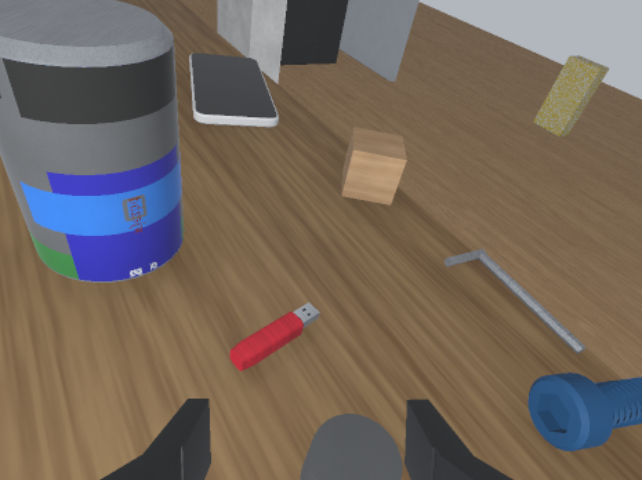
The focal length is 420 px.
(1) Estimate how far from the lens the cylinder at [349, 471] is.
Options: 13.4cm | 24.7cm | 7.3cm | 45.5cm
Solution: 13.4cm
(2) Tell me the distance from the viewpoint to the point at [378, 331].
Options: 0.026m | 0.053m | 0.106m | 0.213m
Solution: 0.213m
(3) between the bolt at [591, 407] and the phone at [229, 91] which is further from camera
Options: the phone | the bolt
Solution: the phone
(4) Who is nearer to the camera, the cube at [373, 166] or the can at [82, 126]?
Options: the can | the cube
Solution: the can
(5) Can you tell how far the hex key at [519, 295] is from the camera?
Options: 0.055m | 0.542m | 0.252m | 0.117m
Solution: 0.252m
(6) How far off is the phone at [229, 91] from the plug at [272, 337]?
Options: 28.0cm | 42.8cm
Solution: 28.0cm
